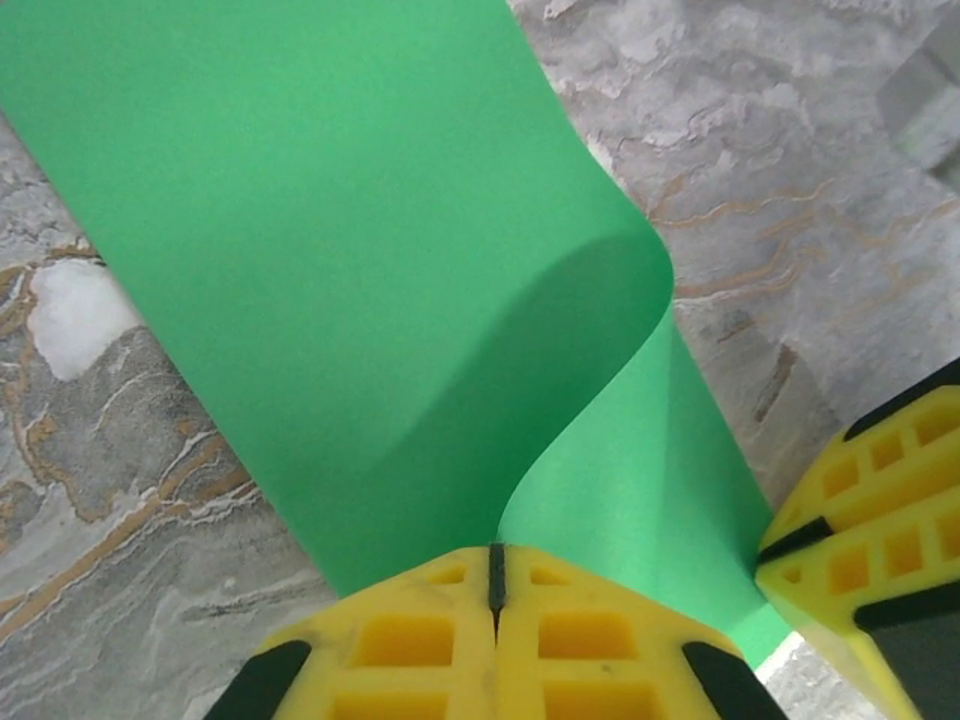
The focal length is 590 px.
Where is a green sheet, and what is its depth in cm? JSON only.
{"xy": [348, 203], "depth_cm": 11.2}
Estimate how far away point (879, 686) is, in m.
0.110
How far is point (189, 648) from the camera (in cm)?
10.0
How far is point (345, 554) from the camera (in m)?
0.110
